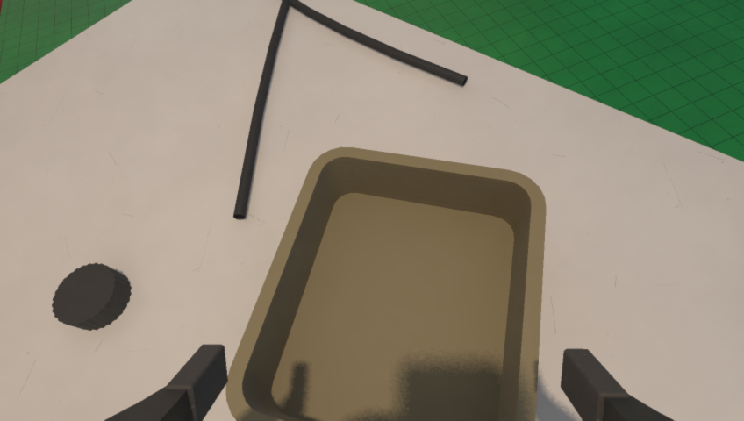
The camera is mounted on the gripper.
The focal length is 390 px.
Distance the end effector must still advance to draw even with the tray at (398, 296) (cm)? Tell me briefly.
8.9 centimetres along the approach axis.
Distance the end effector must still advance to draw even with the cap (cm)? Tell me briefly.
8.7 centimetres along the approach axis.
Distance the end effector must still advance to draw even with the spot at (244, 209) (cm)? Tell me briefly.
12.5 centimetres along the approach axis.
Distance the end effector must still advance to draw even with the spot at (382, 329) (cm)? Tell me briefly.
7.9 centimetres along the approach axis.
Distance the end effector must still advance to draw even with the spot at (140, 173) (cm)? Tell me briefly.
15.4 centimetres along the approach axis.
How far is the cap laterally from where the fingertips are (cm)? Tell me briefly.
Roughly 15.2 centimetres to the left.
